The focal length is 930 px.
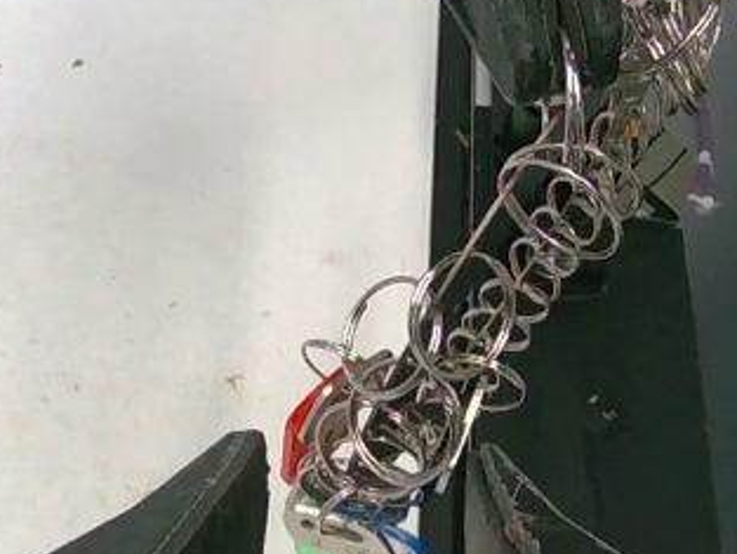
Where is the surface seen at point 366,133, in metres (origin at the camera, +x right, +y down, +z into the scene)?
(-0.001, -0.093, 0.617)

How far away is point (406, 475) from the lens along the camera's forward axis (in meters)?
0.17

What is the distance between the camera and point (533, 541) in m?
0.10

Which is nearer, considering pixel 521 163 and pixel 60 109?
pixel 521 163

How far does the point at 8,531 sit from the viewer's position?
46.1 cm

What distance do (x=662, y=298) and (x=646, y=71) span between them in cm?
42.3

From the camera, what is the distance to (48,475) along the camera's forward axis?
47.9cm

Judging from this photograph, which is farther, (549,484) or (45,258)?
(45,258)

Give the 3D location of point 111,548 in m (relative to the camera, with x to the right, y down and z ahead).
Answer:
(-0.027, 0.028, 0.095)

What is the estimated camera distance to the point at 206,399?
1.662ft

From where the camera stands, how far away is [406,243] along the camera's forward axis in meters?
0.57

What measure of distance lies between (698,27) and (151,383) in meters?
0.41

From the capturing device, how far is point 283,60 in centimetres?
64.8

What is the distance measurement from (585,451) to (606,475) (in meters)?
0.02

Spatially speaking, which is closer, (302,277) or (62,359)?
(62,359)

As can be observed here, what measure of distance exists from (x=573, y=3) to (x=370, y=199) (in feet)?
1.47

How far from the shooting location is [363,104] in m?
0.63

